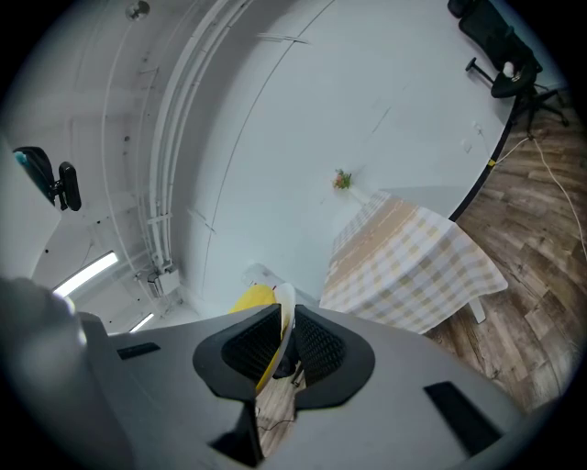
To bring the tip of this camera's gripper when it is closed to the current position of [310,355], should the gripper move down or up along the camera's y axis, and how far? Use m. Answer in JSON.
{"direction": "down", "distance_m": 0.032}

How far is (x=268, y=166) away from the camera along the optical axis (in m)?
1.29

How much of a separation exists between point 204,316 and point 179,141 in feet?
18.55

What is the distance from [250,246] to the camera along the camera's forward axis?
1.84 meters

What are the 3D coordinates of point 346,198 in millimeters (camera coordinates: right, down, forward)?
(497, -328, 1156)

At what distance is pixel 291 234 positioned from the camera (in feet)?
5.00

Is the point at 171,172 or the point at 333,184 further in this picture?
the point at 171,172

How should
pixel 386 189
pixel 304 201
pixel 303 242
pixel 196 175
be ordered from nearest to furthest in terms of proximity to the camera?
pixel 386 189 → pixel 304 201 → pixel 303 242 → pixel 196 175

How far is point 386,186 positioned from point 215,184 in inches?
75.18

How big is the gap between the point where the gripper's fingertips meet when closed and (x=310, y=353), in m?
0.05

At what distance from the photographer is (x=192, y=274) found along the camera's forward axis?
3.11 meters

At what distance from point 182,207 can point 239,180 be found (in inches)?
61.24

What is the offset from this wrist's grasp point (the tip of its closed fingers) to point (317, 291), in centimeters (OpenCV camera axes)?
(37.2, 68.7, 163.5)

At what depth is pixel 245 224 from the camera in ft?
5.62

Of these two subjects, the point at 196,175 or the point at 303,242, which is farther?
the point at 196,175

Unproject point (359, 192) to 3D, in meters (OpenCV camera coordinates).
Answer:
(0.573, -0.356, 1.039)

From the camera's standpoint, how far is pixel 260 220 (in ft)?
5.26

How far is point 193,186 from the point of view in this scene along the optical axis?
1.82 m

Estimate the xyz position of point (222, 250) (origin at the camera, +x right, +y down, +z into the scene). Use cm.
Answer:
(-111.1, 23.8, 213.1)

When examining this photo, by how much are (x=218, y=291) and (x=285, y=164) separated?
299.0cm

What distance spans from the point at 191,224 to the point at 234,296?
65.88 inches

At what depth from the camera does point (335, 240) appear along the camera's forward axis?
1.29 meters

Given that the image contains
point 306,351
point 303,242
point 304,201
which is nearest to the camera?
point 306,351

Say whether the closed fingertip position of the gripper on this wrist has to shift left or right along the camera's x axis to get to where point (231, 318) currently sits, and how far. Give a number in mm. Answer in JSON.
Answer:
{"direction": "left", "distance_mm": 32}

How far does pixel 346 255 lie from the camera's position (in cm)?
79.8

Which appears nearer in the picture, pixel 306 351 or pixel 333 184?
pixel 306 351

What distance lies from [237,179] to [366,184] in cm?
135.0
